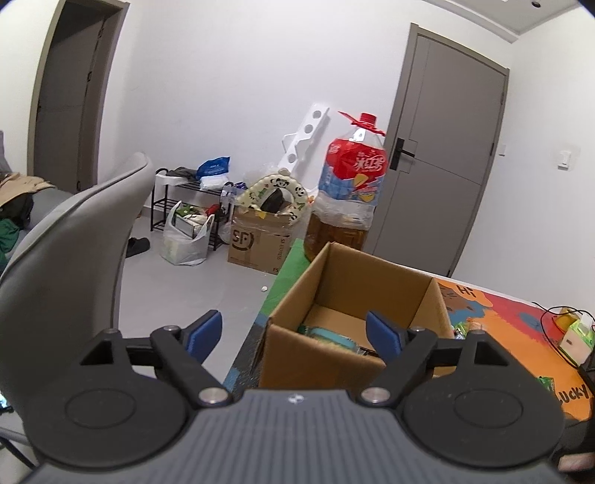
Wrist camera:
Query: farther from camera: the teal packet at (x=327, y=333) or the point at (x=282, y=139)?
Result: The point at (x=282, y=139) is the more distant one.
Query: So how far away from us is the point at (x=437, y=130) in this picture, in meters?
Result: It's 1.65 metres away.
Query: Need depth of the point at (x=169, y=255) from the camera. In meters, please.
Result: Around 1.71 metres.
